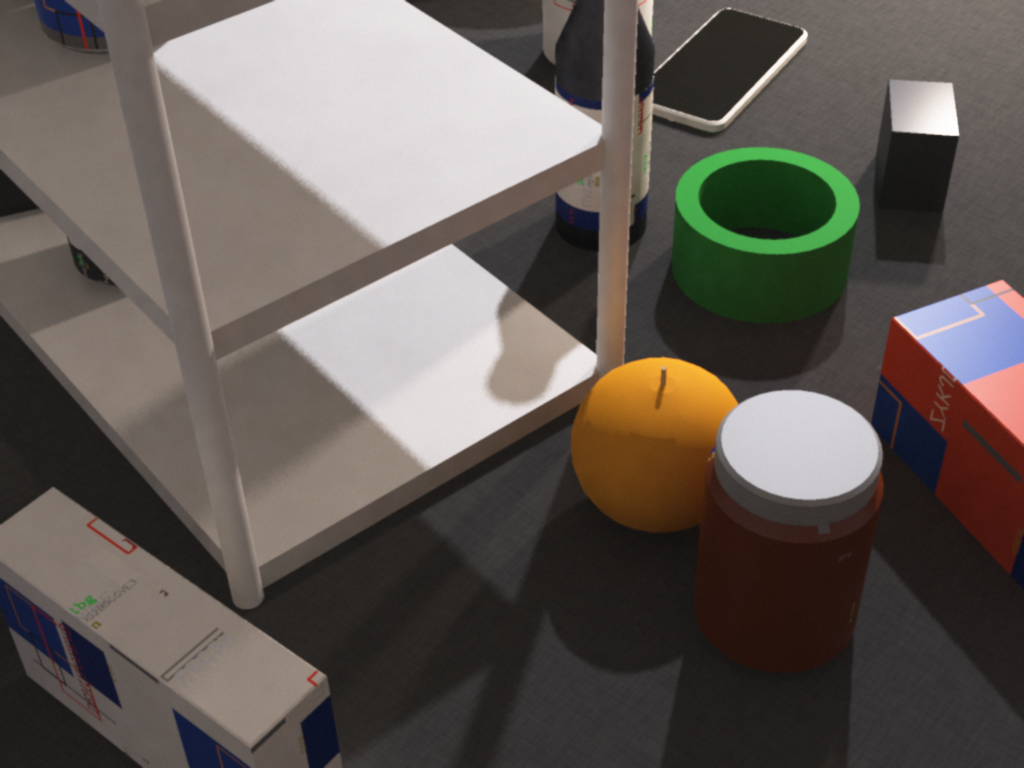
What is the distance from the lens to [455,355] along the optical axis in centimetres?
80.0

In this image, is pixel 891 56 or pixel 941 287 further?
pixel 891 56

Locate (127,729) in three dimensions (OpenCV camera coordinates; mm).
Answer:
(-157, 141, 618)

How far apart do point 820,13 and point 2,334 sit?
1.998 feet

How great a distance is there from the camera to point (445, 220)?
2.139ft

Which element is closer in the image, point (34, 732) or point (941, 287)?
point (34, 732)

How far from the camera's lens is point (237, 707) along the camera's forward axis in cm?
54.8

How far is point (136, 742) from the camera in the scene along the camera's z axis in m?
0.620

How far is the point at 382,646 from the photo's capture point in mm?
679

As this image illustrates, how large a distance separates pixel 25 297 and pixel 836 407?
462 mm

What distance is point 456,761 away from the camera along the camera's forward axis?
0.634 meters

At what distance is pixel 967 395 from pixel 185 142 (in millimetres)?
376

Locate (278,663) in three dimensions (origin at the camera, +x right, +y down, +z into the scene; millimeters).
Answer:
(-87, 104, 562)

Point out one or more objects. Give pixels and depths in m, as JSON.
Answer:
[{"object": "block", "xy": [916, 145], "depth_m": 0.880}, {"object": "jar", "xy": [787, 530], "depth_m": 0.600}]

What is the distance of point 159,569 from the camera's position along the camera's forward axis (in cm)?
59.7

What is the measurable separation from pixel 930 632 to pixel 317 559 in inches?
11.15

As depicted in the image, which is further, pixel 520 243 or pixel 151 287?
pixel 520 243

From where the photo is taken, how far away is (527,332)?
0.812m
